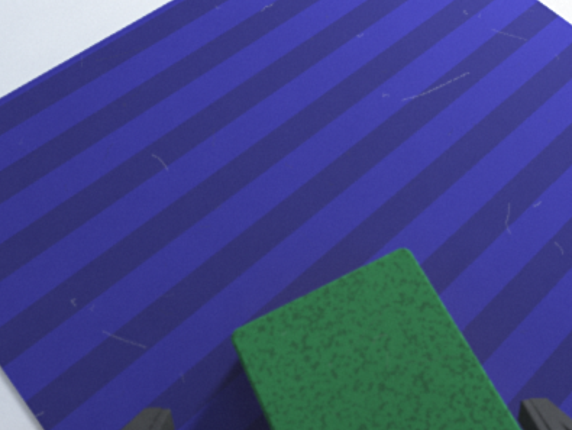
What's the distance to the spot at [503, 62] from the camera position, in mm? The depth is 191 millimeters.
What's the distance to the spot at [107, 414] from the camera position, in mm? The depth is 137 millimeters.
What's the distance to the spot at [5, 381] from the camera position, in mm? The depth is 146 millimeters.
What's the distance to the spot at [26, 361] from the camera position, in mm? The depth is 147 millimeters.
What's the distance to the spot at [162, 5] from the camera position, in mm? The depth is 218 millimeters.
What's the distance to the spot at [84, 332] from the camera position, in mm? The depth is 150 millimeters.
